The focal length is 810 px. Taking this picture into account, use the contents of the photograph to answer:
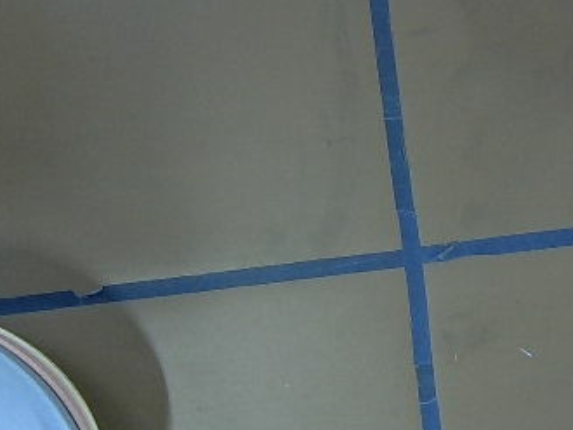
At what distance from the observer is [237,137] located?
0.448 meters

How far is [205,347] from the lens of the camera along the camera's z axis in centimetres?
46.5

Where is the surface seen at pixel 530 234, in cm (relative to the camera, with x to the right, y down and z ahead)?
(13.4, 1.1, 43.1)

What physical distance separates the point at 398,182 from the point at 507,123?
67 mm

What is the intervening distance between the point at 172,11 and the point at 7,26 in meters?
0.090

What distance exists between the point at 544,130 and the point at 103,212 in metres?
0.247

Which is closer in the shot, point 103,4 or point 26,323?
point 103,4

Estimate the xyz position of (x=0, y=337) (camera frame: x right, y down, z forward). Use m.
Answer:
(-0.153, 0.066, 0.452)

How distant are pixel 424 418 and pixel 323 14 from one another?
232 mm

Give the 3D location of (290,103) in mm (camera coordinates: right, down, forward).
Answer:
(3, -61, 442)

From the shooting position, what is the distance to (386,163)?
439 mm

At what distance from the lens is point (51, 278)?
472 mm

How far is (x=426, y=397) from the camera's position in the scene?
451mm

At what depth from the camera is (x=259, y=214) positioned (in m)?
0.452

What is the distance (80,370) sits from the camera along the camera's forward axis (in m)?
0.477

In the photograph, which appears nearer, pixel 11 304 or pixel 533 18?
pixel 533 18

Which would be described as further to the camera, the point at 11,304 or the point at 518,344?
the point at 11,304

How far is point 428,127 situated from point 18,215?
0.233 m

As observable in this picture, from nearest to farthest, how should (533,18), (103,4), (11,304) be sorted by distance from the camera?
(533,18) → (103,4) → (11,304)

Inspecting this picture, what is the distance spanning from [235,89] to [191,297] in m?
0.119

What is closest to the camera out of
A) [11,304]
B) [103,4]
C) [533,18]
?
[533,18]

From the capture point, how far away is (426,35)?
428mm

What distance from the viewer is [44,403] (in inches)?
17.49
